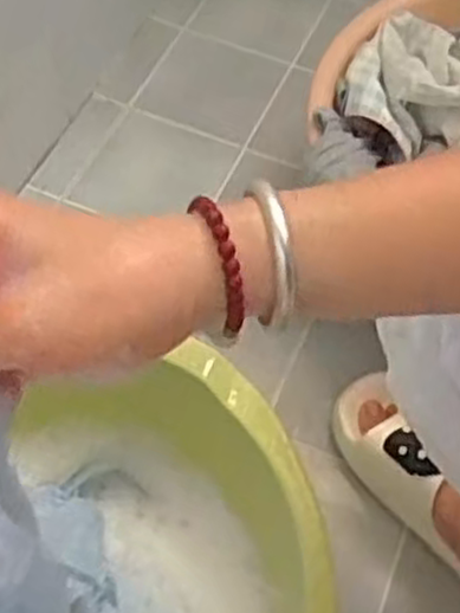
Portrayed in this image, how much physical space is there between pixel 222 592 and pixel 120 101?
1.970ft

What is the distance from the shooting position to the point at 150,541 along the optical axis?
0.71 m

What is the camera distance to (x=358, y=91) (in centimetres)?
80.6

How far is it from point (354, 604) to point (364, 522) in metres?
0.07

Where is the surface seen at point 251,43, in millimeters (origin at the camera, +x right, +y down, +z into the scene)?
(32, -403, 1273)

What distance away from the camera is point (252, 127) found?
1.05m

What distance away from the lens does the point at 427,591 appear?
0.76m

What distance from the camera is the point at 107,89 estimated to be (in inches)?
41.01

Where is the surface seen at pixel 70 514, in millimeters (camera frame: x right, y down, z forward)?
(-120, 155, 694)

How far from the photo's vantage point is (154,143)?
1.01 m

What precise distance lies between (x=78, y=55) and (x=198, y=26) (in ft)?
0.96

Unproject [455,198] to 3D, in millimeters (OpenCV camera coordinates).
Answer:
(82, -40, 305)

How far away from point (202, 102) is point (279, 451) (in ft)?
1.83

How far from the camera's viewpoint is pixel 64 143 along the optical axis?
101.4 cm

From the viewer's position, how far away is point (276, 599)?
27.31 inches

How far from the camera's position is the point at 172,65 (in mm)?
1059
